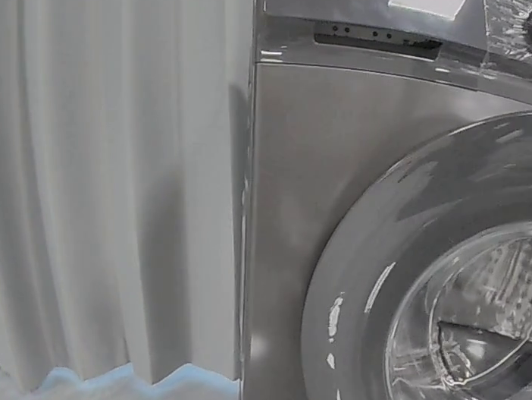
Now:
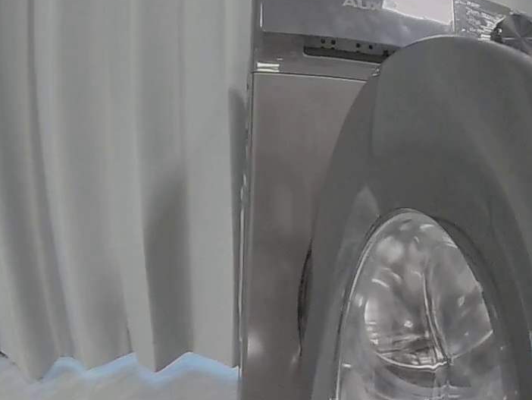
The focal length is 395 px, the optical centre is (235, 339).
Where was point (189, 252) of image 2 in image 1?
[188, 259]
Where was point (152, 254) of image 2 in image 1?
[149, 261]
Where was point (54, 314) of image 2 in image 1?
[48, 323]
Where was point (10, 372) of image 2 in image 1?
[2, 383]
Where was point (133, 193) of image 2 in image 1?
[127, 197]
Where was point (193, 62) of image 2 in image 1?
[191, 58]
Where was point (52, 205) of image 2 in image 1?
[43, 210]
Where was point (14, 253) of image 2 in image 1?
[4, 261]
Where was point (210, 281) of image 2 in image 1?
[210, 290]
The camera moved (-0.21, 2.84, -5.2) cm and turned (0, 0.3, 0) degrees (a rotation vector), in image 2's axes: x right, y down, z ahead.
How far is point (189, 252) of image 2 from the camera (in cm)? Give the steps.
In image 1: (188, 259)
Lens distortion: small
With the camera's turn undone = (188, 259) rotated by (0, -0.3, 0) degrees = (186, 259)
Shift in y = 259 - 252 = 7 px, too small to triangulate
Depth by eye ~ 102.9 cm
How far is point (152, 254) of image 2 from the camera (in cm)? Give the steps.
In image 1: (149, 261)
Lens distortion: small
With the camera's turn undone = (149, 261) rotated by (0, -0.3, 0) degrees = (147, 261)
Shift in y = 261 - 254 = 7 px, too small to triangulate
Depth by eye ~ 97.2 cm
